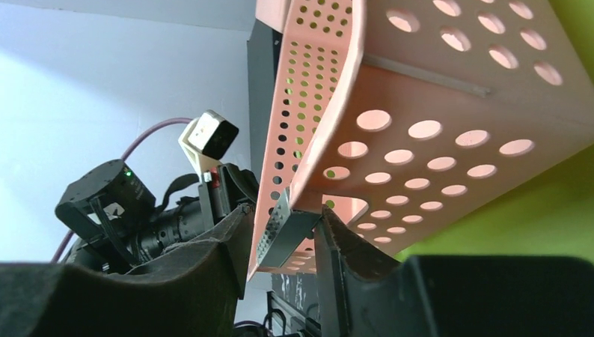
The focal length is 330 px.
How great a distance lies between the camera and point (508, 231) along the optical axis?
0.19m

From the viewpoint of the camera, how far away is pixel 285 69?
0.27 meters

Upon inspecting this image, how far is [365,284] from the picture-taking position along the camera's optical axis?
0.170 feet

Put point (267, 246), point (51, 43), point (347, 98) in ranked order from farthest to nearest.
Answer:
1. point (51, 43)
2. point (267, 246)
3. point (347, 98)

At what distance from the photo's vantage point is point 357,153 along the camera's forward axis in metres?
0.11

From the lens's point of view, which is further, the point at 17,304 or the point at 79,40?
the point at 79,40

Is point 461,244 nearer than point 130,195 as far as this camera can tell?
Yes

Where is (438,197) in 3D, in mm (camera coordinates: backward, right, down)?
(-147, 64, 13)

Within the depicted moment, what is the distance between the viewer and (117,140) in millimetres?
801

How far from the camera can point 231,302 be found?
4.11 inches

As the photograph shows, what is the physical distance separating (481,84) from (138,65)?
92.4cm

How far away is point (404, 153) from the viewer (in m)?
0.12

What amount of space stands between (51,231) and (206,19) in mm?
656

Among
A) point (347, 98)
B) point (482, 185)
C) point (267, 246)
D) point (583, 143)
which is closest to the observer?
point (347, 98)

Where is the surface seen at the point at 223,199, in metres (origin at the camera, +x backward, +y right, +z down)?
(-0.302, -0.069, 0.029)

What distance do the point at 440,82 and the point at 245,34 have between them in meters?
0.96

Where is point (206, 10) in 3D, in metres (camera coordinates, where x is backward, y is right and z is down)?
(-0.862, -0.239, -0.419)

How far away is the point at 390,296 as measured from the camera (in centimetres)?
4.4

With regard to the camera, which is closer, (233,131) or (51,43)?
(233,131)

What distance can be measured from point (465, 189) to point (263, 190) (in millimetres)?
142

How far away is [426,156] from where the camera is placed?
11.9 cm

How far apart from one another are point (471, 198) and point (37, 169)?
0.90 metres

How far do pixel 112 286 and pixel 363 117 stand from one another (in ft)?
0.27
